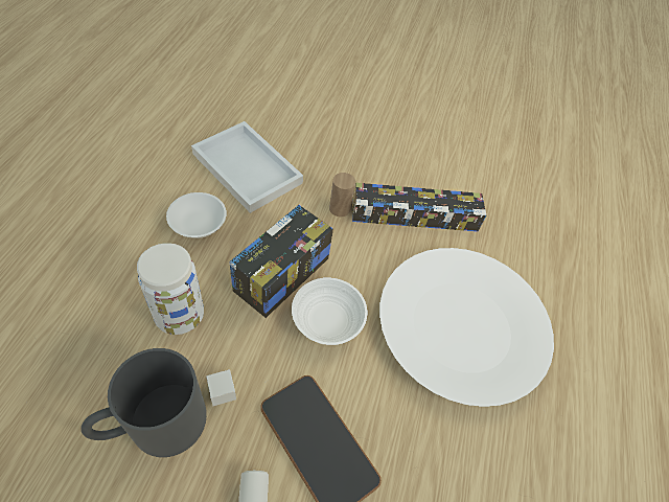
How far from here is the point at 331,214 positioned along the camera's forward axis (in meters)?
0.80

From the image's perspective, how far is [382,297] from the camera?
2.262 ft

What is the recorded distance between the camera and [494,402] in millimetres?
619

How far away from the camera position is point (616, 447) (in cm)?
62.5

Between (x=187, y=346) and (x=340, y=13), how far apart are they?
2.812 ft

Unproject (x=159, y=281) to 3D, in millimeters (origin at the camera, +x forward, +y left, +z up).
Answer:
(557, 193, -34)

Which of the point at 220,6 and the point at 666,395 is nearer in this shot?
the point at 666,395

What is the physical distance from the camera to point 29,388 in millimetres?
595

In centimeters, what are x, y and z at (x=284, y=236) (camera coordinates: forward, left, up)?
(67.1, 6.6, 1.9)

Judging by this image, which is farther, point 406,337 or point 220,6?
point 220,6

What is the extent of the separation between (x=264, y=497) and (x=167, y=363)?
0.18 meters

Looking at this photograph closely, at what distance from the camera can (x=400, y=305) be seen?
0.70m

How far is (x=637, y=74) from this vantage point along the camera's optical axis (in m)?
1.12

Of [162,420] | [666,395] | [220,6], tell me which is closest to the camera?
[162,420]

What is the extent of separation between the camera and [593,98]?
1.05 meters

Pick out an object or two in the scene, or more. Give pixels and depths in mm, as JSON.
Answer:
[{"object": "bowl", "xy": [195, 214], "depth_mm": 765}, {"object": "cylinder", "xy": [342, 194], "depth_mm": 754}, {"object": "jar", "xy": [170, 288], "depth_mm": 564}, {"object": "mug", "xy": [154, 403], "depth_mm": 596}]

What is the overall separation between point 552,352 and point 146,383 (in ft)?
1.68

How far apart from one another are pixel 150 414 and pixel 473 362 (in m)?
0.41
